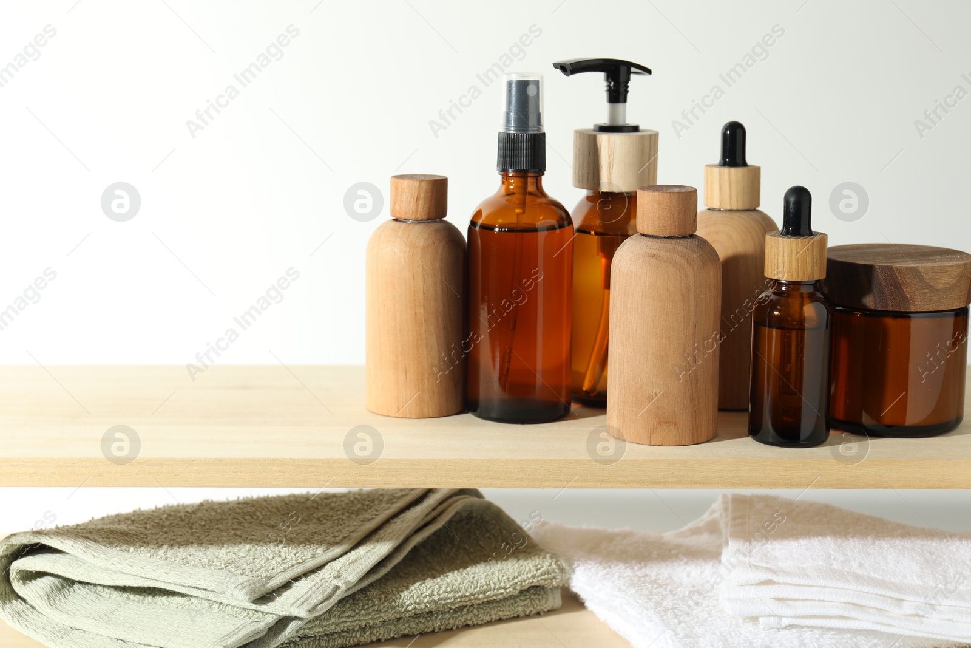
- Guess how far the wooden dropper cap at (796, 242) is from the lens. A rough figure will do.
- 685 millimetres
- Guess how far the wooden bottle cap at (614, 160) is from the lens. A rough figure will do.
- 734 millimetres
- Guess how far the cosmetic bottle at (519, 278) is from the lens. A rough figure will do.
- 719 millimetres
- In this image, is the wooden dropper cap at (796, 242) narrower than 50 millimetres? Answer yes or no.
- yes
